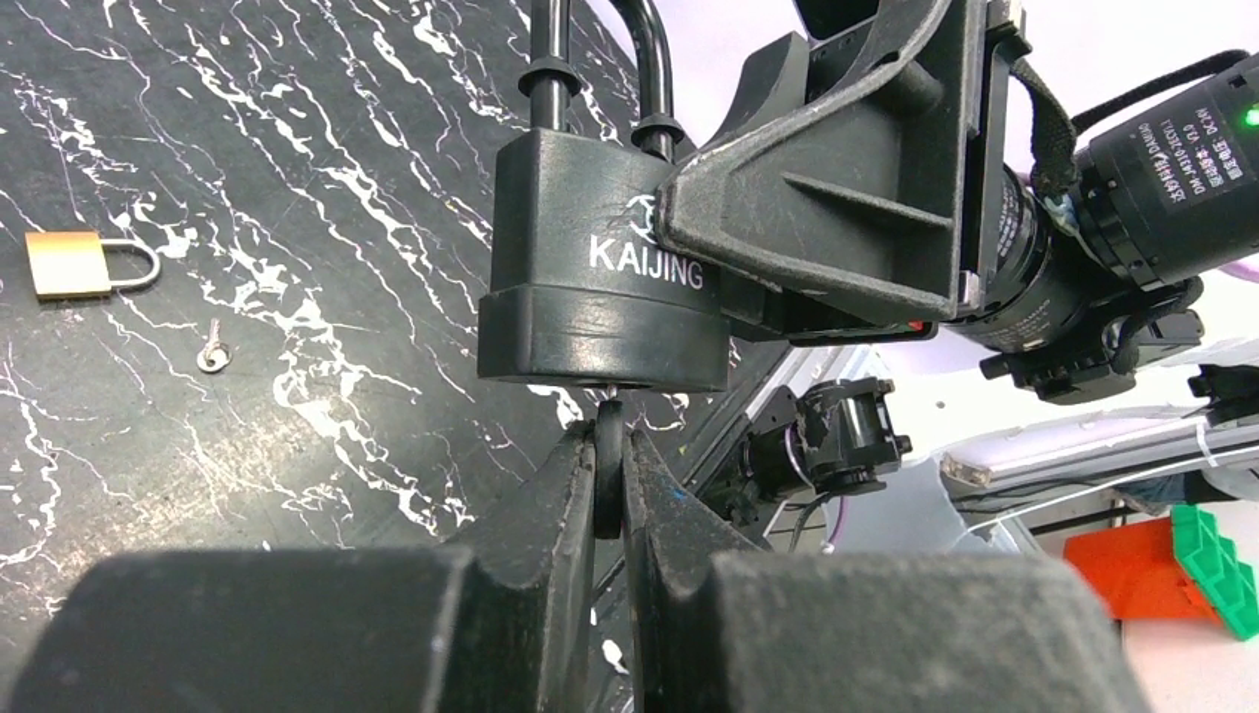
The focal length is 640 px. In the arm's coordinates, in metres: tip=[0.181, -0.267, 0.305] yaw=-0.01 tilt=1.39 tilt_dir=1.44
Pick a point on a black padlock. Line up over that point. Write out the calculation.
Black padlock: pixel (594, 282)
Spot straight below the gripper: (607, 438)
Error right in the picture: about -0.025 m
Error up in the picture: about 0.015 m
Picture right, in the arm's axes = (cos(yaw), sin(yaw)) = (cos(-0.01), sin(-0.01)) = (1.000, -0.010)
Picture up, in the arm's axes = (-sin(yaw), cos(yaw)) = (0.010, 1.000)
Move = error right * picture right + error up * picture up = -0.025 * (1.000, -0.010) + 0.015 * (0.010, 1.000) = (-0.025, 0.015) m
Goal = tip + move = (0.181, -0.267) + (-0.025, 0.015) = (0.156, -0.252) m
Length of the move = sqrt((-0.025)^2 + 0.015^2) = 0.029 m
Already lined up (within 0.02 m)? 0.029 >= 0.02, so no
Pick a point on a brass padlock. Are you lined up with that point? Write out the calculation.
Brass padlock: pixel (82, 265)
Spot straight below the gripper: (607, 438)
Error right in the picture: about -0.159 m
Error up in the picture: about 0.151 m
Picture right, in the arm's axes = (cos(yaw), sin(yaw)) = (cos(-0.01), sin(-0.01)) = (1.000, -0.010)
Picture up, in the arm's axes = (-sin(yaw), cos(yaw)) = (0.010, 1.000)
Move = error right * picture right + error up * picture up = -0.159 * (1.000, -0.010) + 0.151 * (0.010, 1.000) = (-0.157, 0.153) m
Goal = tip + move = (0.181, -0.267) + (-0.157, 0.153) = (0.024, -0.114) m
Length of the move = sqrt((-0.157)^2 + 0.153^2) = 0.219 m
Lined up (within 0.02 m)? 0.219 >= 0.02, so no
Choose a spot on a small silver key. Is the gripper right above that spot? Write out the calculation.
Small silver key: pixel (213, 346)
Spot straight below the gripper: (607, 438)
Error right in the picture: about -0.089 m
Error up in the picture: about 0.127 m
Picture right, in the arm's axes = (cos(yaw), sin(yaw)) = (cos(-0.01), sin(-0.01)) = (1.000, -0.010)
Picture up, in the arm's axes = (-sin(yaw), cos(yaw)) = (0.010, 1.000)
Move = error right * picture right + error up * picture up = -0.089 * (1.000, -0.010) + 0.127 * (0.010, 1.000) = (-0.088, 0.128) m
Goal = tip + move = (0.181, -0.267) + (-0.088, 0.128) = (0.093, -0.139) m
Length of the move = sqrt((-0.088)^2 + 0.128^2) = 0.155 m
Lined up (within 0.02 m)? 0.155 >= 0.02, so no
